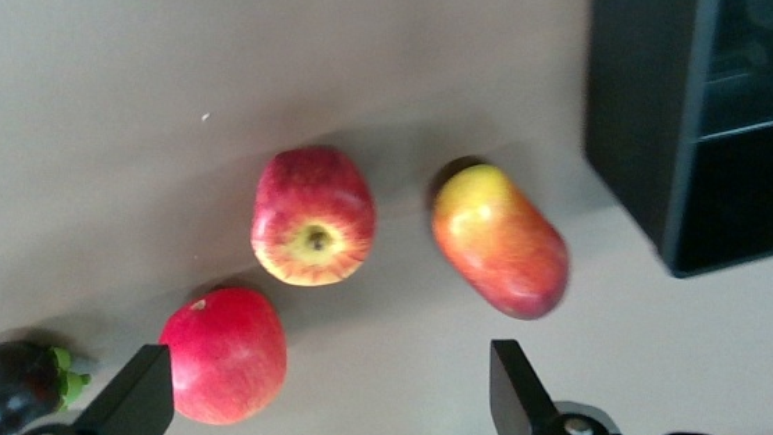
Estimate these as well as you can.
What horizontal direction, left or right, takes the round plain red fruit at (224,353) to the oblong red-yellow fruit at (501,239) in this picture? right
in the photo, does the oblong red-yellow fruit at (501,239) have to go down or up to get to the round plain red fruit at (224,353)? down
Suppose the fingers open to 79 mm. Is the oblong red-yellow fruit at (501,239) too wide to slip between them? no
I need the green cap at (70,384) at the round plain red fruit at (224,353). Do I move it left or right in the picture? right
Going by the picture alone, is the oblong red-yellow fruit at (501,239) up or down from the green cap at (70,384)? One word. up
